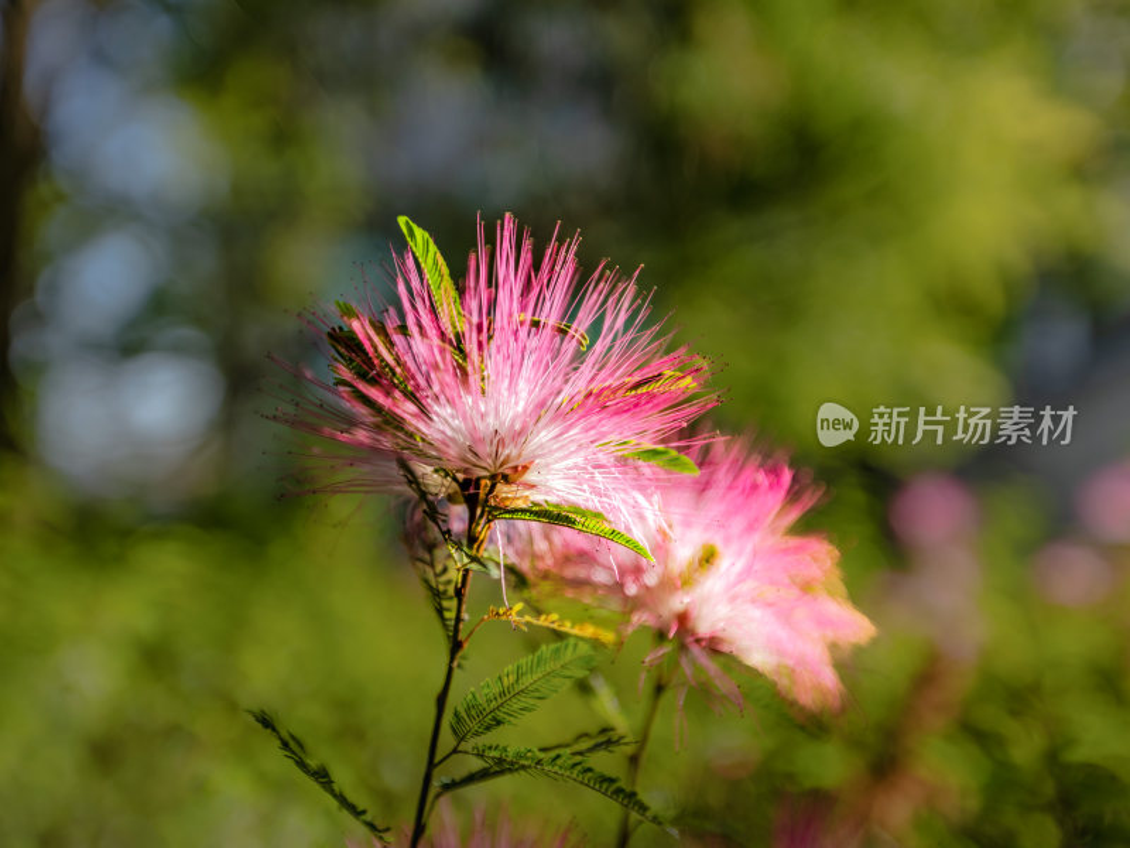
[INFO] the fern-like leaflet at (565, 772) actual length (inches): 1.2
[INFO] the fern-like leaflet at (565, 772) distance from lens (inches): 5.3
